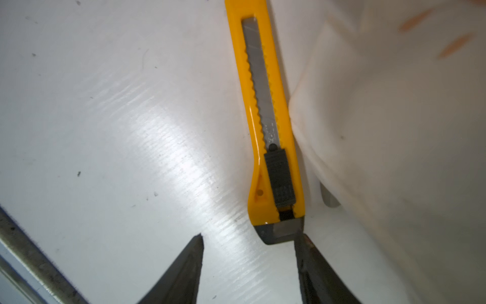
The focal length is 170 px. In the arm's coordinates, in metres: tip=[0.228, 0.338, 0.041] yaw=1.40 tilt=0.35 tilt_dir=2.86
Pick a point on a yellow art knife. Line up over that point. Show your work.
Yellow art knife: at (273, 126)
Where the gripper would land: (245, 217)
Offset right in the picture ≈ 0.018 m
Offset up in the picture ≈ 0.063 m
Picture right, in the arm's axes = (cos(yaw), sin(yaw)) = (cos(1.40), sin(1.40)) = (0.170, 0.985)
Picture up, in the arm's axes = (-sin(yaw), cos(yaw)) = (-0.985, 0.170)
Move = offset right · picture right + offset up · picture up = 0.018 · (0.170, 0.985) + 0.063 · (-0.985, 0.170) = (-0.059, 0.028) m
Goal = tip + move = (0.228, 0.338) + (-0.059, 0.028) = (0.169, 0.366) m
Distance to move = √((-0.059)² + 0.028²) = 0.065 m
Lined up before the move (within 0.02 m)? 0.065 ≥ 0.02, so no
